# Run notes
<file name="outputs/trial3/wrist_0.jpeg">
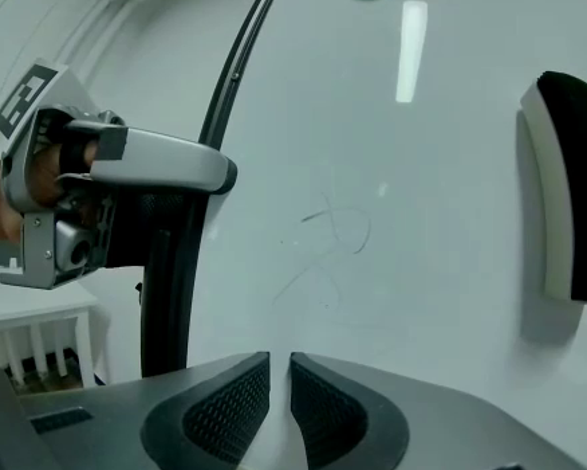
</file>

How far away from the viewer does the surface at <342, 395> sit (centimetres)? 6.1 cm
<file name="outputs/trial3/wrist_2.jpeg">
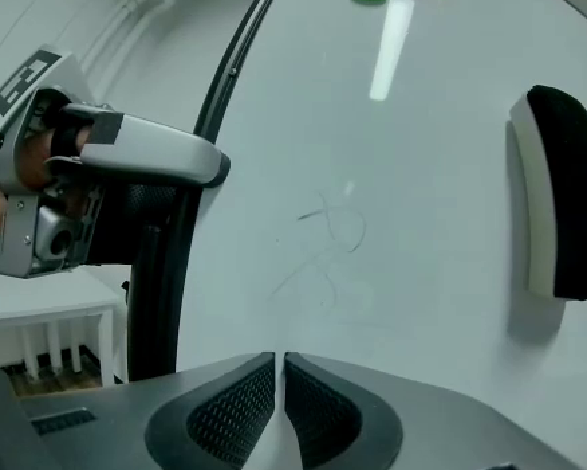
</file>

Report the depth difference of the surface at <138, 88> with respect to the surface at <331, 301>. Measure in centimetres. 92.5 cm
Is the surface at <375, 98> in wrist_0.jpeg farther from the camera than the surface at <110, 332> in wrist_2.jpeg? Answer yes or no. No
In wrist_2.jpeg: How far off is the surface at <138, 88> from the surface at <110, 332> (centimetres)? 153.6 cm
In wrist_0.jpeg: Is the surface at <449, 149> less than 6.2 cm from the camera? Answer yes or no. No
